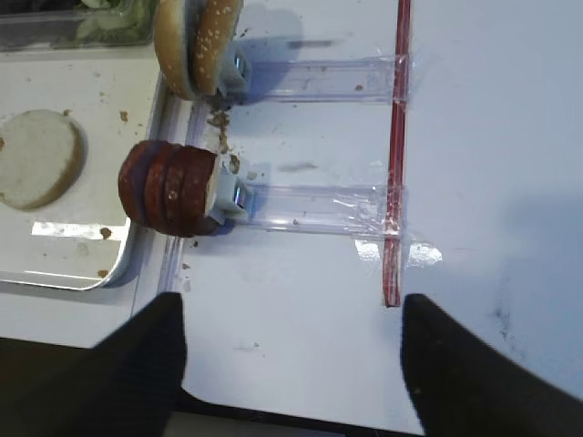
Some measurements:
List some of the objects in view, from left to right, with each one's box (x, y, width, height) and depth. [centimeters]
- round white bread slice: [0, 110, 83, 100], 37.7 cm
- clear plastic lettuce container: [0, 0, 158, 51], 39.5 cm
- white metal tray: [0, 48, 165, 242], 36.0 cm
- brown sausage slice: [118, 141, 45, 86], 28.8 cm
- brown sausage slice: [143, 142, 37, 92], 29.2 cm
- sesame burger bun: [154, 0, 51, 100], 28.5 cm
- brown sausage slice: [180, 147, 39, 90], 30.1 cm
- sesame burger bun: [192, 0, 51, 96], 29.0 cm
- clear plastic strip: [230, 56, 178, 47], 35.7 cm
- clear plastic strip: [235, 186, 166, 54], 32.7 cm
- red strip: [383, 0, 29, 307], 31.3 cm

